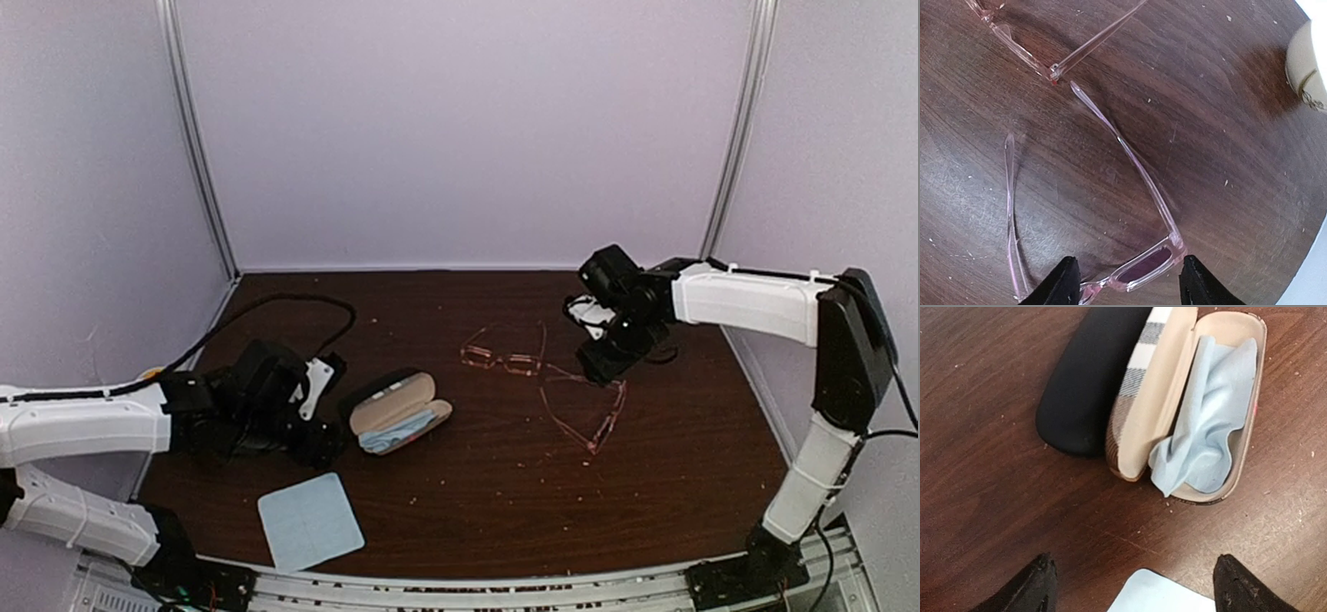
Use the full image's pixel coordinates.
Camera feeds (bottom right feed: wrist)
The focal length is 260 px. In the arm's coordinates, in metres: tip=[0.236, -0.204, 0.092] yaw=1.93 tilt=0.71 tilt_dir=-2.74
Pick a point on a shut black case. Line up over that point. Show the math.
Shut black case: pixel (1091, 369)
Where the gripper would land: (1138, 544)
Error right in the picture ≈ -0.031 m
Error up in the picture ≈ 0.116 m
Picture right, in the arm's axes = (cos(yaw), sin(yaw)) = (cos(1.93), sin(1.93)) = (-0.352, 0.936)
Picture up, in the arm's axes = (-sin(yaw), cos(yaw)) = (-0.936, -0.352)
Move = error right · picture right + error up · picture up = -0.031 · (-0.352, 0.936) + 0.116 · (-0.936, -0.352) = (-0.098, -0.070) m
Goal = tip + move = (0.236, -0.204) + (-0.098, -0.070) = (0.138, -0.274) m
Distance to move = √((-0.098)² + (-0.070)²) = 0.120 m
Lined up before the move (within 0.02 m)? 0.120 ≥ 0.02, so no
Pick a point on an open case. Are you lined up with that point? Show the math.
Open case: pixel (1158, 387)
Where the gripper would land: (1138, 544)
Error right in the picture ≈ 0.012 m
Error up in the picture ≈ 0.095 m
Picture right, in the arm's axes = (cos(yaw), sin(yaw)) = (cos(1.93), sin(1.93)) = (-0.352, 0.936)
Picture up, in the arm's axes = (-sin(yaw), cos(yaw)) = (-0.936, -0.352)
Move = error right · picture right + error up · picture up = 0.012 · (-0.352, 0.936) + 0.095 · (-0.936, -0.352) = (-0.093, -0.022) m
Goal = tip + move = (0.236, -0.204) + (-0.093, -0.022) = (0.143, -0.226) m
Distance to move = √((-0.093)² + (-0.022)²) = 0.096 m
Lined up (within 0.02 m)? 0.096 ≥ 0.02, so no
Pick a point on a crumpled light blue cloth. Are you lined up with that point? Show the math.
Crumpled light blue cloth: pixel (1209, 422)
Where the gripper would land: (1138, 544)
Error right in the picture ≈ 0.049 m
Error up in the picture ≈ 0.083 m
Picture right, in the arm's axes = (cos(yaw), sin(yaw)) = (cos(1.93), sin(1.93)) = (-0.352, 0.936)
Picture up, in the arm's axes = (-sin(yaw), cos(yaw)) = (-0.936, -0.352)
Move = error right · picture right + error up · picture up = 0.049 · (-0.352, 0.936) + 0.083 · (-0.936, -0.352) = (-0.095, 0.017) m
Goal = tip + move = (0.236, -0.204) + (-0.095, 0.017) = (0.141, -0.187) m
Distance to move = √((-0.095)² + 0.017²) = 0.097 m
Lined up (within 0.02 m)? 0.097 ≥ 0.02, so no
